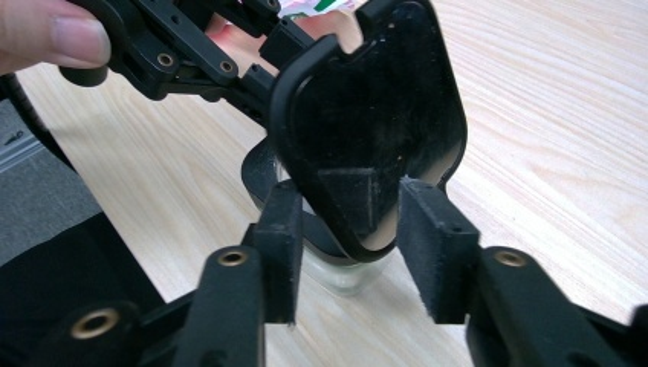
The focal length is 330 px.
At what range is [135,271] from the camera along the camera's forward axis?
29.9 cm

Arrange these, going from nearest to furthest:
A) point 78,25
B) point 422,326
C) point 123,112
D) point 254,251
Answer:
point 254,251 < point 78,25 < point 422,326 < point 123,112

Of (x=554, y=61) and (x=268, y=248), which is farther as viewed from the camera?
(x=554, y=61)

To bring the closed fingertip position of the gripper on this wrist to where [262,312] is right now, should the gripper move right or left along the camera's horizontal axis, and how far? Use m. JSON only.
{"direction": "left", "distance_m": 0.019}

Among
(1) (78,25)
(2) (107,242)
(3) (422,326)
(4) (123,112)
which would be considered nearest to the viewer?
(1) (78,25)

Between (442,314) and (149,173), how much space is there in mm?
245

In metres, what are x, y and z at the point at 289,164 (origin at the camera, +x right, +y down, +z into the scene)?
(-0.009, -0.005, 0.093)

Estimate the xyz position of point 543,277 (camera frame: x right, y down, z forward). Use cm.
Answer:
(4.2, 1.8, 6.3)

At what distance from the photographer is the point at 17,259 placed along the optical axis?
317 millimetres

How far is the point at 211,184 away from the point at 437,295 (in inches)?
8.08

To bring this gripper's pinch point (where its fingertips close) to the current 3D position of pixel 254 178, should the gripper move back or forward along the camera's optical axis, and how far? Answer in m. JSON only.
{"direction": "forward", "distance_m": 0.035}

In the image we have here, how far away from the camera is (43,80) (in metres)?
0.318

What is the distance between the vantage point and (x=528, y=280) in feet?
0.204

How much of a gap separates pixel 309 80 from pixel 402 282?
0.510ft

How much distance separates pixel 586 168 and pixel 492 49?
0.442 feet

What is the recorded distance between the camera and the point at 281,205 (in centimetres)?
8.4

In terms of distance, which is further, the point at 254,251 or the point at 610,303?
the point at 610,303

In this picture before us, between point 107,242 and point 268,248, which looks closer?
point 268,248

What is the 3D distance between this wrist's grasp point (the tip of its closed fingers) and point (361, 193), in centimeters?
1.7

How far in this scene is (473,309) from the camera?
7.3 cm

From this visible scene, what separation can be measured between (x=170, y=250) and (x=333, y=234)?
0.145 m

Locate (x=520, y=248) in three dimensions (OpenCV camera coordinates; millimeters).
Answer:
(126, 42, 211)

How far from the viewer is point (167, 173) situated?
25.5cm

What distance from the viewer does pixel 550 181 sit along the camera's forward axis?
23.3 cm

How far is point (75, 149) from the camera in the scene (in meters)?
0.273

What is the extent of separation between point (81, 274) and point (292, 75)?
0.324 meters

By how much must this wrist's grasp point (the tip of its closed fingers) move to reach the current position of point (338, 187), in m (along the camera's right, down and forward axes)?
(-0.003, -0.005, 0.010)
